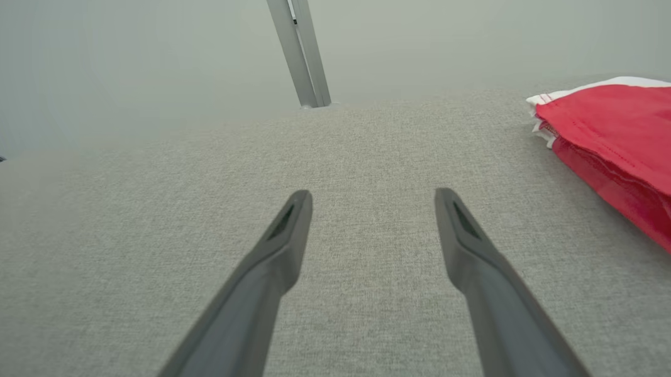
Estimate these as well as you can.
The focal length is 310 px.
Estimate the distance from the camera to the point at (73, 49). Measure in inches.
28.1 inches.
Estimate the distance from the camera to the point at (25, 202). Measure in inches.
13.9 inches.
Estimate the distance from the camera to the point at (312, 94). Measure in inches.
27.7 inches.
